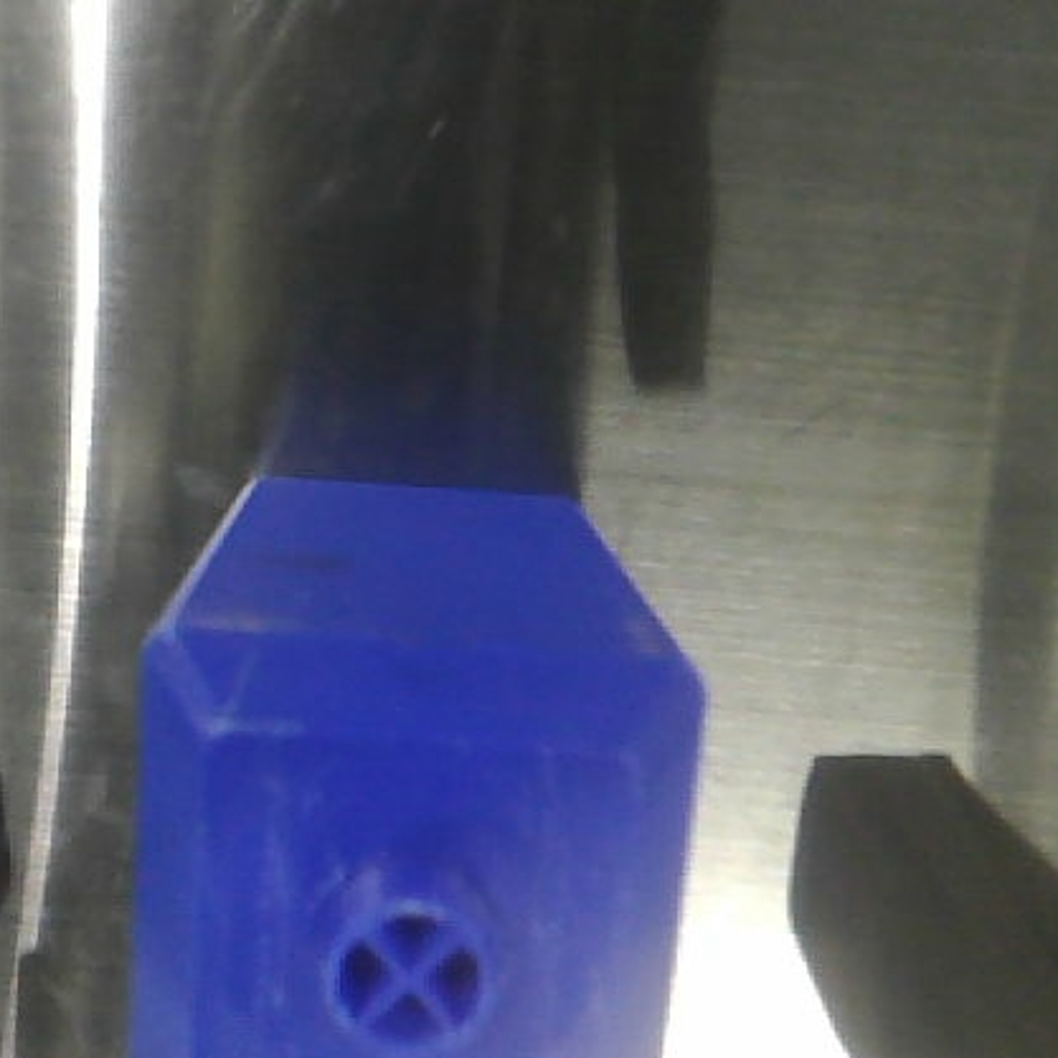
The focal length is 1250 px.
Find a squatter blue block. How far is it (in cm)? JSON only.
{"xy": [422, 709], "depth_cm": 8.8}
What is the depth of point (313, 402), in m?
0.146
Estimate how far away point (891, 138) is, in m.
0.141
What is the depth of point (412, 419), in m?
0.146
